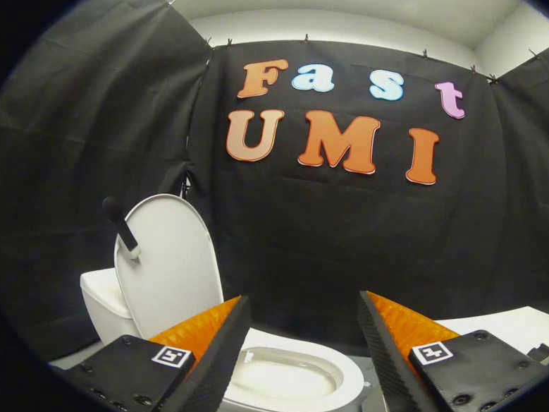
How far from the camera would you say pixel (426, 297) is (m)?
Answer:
Roughly 0.887 m.
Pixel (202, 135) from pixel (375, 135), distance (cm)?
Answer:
Best guess: 94.7 cm.
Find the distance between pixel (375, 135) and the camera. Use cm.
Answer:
Roughly 93.9 cm from the viewpoint.
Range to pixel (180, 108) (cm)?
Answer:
Maybe 113.6 cm.
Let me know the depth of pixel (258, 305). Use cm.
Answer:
I'd estimate 121.9 cm.
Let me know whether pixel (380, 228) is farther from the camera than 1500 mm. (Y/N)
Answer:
N
